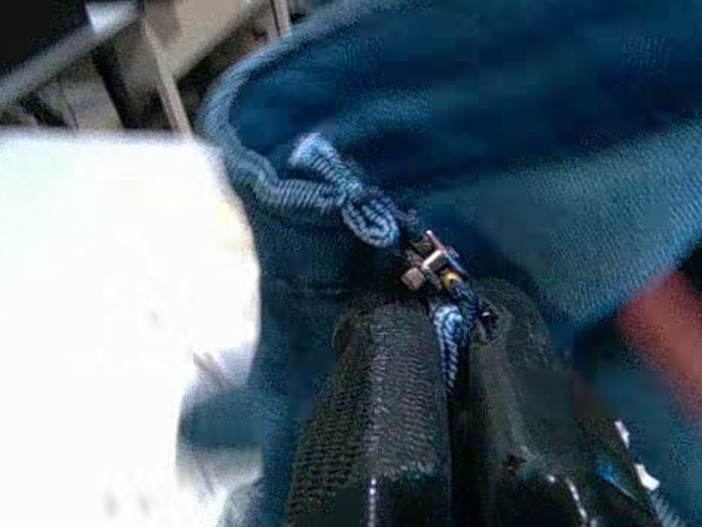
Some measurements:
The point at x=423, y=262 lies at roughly 8 cm from the camera.
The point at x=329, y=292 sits 10 cm from the camera.
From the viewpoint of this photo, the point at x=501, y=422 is 6 cm away.
